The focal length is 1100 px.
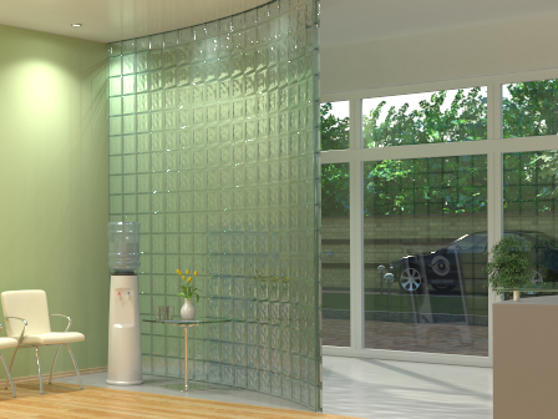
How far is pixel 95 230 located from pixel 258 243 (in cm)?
216

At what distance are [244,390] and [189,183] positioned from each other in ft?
6.73

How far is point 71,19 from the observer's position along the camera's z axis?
9.97m

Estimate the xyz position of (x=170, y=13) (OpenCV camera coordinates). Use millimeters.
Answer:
(-971, -1743, 9831)

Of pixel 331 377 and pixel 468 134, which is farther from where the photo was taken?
pixel 468 134

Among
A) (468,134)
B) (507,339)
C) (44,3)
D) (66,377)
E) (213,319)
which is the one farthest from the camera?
(468,134)

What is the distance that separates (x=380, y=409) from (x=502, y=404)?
434cm

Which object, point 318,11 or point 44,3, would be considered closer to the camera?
point 318,11

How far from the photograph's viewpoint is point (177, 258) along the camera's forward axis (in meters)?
10.6

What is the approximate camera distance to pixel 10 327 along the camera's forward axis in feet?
31.9

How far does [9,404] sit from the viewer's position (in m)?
8.80

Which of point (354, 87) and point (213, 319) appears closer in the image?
point (213, 319)

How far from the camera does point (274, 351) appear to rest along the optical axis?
941 centimetres

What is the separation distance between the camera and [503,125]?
11.6 m

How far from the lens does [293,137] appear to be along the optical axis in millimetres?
9114

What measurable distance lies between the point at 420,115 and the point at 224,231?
3.15 metres

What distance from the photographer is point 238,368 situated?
32.5 feet

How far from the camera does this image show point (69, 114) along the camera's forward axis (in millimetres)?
10771

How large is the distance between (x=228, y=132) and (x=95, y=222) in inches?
74.1

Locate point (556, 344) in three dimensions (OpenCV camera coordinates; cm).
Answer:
(106, 53, 442)

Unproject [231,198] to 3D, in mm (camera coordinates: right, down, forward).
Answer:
(-437, -95, 10021)

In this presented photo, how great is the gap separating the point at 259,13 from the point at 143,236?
2581mm

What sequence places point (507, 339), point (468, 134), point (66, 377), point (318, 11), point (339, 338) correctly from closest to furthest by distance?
point (507, 339)
point (318, 11)
point (66, 377)
point (468, 134)
point (339, 338)
